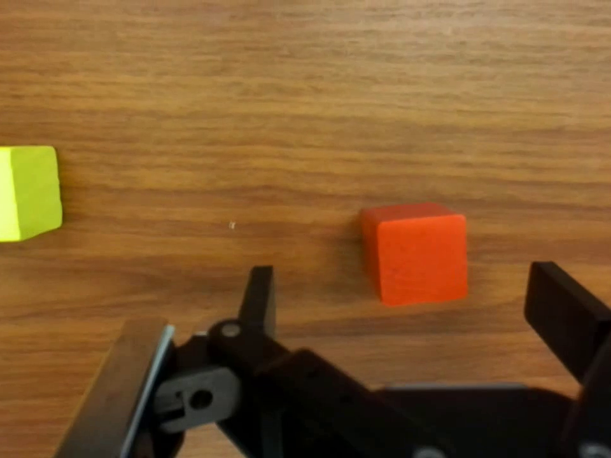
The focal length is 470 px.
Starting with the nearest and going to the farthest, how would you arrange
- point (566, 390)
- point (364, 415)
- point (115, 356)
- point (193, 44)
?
1. point (364, 415)
2. point (115, 356)
3. point (193, 44)
4. point (566, 390)

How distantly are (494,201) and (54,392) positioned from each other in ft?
0.618

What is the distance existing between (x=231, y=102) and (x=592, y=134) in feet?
0.449

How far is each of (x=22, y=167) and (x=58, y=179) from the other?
0.066 ft

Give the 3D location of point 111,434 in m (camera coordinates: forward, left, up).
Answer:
(0.079, 0.032, -0.034)

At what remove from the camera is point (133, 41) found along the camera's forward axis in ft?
0.540

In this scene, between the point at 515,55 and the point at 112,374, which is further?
the point at 515,55

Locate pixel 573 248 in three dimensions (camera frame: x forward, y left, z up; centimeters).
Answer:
(18.2, -10.7, -0.8)

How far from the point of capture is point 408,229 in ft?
0.488

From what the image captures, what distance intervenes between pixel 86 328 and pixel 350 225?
109mm

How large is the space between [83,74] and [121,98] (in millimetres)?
15

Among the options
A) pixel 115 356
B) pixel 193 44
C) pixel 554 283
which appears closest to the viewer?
pixel 115 356

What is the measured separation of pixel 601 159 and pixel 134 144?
17.6 cm

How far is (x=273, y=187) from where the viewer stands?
17.5 centimetres

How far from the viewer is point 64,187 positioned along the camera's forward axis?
174mm

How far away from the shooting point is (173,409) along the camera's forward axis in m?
0.101

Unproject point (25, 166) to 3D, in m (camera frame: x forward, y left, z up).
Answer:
(0.155, 0.090, 0.020)

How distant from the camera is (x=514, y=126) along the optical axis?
0.173 metres

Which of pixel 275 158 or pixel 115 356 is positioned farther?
pixel 275 158

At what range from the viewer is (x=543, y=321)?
0.144 metres

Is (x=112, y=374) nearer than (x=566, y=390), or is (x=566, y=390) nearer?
(x=112, y=374)

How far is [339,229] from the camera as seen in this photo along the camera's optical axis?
0.179m

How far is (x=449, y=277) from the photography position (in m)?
0.152
